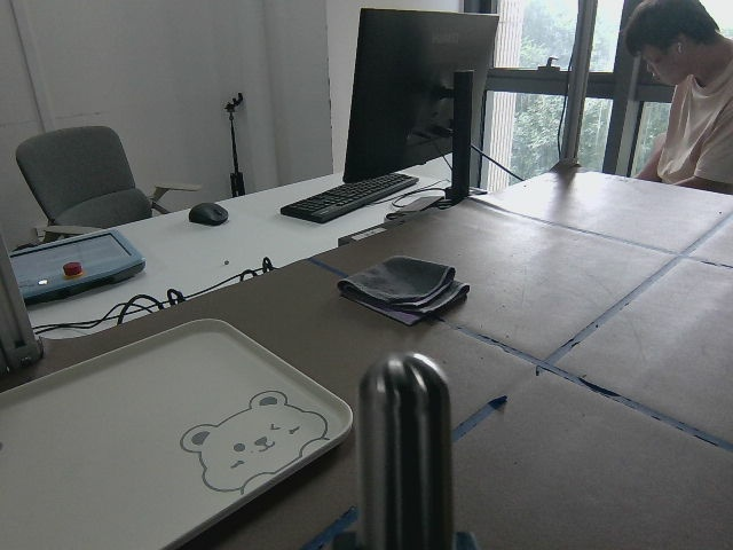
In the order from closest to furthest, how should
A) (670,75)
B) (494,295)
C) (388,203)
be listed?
1. (494,295)
2. (388,203)
3. (670,75)

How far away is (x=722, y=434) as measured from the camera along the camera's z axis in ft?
1.462

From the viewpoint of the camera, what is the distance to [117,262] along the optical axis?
995 millimetres

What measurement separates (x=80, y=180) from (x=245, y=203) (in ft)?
2.542

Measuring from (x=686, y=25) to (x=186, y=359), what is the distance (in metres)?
1.755

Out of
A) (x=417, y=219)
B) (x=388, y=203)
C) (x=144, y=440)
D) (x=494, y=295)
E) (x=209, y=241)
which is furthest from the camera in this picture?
(x=388, y=203)

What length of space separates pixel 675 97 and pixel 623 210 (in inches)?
41.46

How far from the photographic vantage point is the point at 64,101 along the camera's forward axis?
2134 millimetres

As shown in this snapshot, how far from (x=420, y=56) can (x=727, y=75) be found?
108.5cm

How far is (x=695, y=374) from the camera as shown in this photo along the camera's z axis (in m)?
0.524

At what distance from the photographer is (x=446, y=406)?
116mm

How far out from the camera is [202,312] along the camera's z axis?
667mm

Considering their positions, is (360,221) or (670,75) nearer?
(360,221)

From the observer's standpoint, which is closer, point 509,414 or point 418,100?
point 509,414

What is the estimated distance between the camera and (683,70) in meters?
1.658

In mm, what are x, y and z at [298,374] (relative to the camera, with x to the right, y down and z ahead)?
(-67, 94, 520)

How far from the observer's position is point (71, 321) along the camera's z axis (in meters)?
0.846

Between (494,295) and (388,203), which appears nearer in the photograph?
(494,295)

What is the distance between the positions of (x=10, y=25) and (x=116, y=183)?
2.300 ft

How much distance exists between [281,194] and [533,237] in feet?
2.709

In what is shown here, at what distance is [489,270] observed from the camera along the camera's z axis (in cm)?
76.2

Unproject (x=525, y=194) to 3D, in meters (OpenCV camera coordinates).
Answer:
(0.329, -0.175, 1.110)

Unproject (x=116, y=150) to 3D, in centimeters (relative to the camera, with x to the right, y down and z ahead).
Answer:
(-92.4, -47.0, 196.2)
